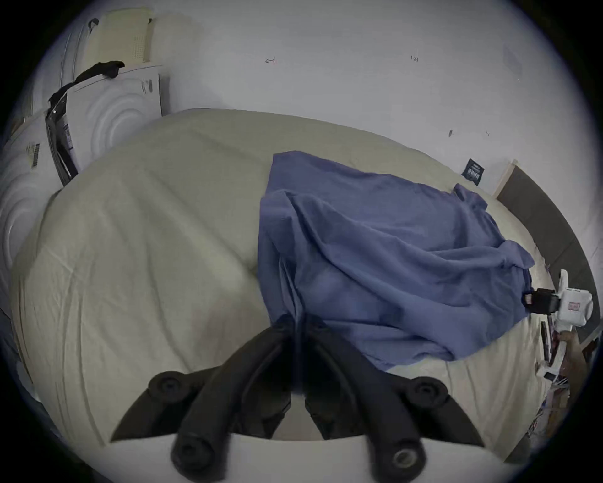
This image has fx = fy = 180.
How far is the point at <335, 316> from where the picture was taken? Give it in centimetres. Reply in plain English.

The estimated depth of the point at <335, 316> from the camera is 12.9 cm.

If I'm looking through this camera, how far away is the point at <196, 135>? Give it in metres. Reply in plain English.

The distance from the camera to the point at <196, 135> is 0.338 m.

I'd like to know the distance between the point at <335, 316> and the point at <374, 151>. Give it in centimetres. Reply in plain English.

The real-world distance between the point at <335, 316> and the point at <374, 151> is approximately 47.4 cm.

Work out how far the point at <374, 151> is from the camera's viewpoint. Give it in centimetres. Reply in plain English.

The z-distance from the camera to the point at <374, 151> is 43.6 cm.

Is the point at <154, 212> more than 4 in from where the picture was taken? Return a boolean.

true

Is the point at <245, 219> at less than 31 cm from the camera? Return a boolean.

true

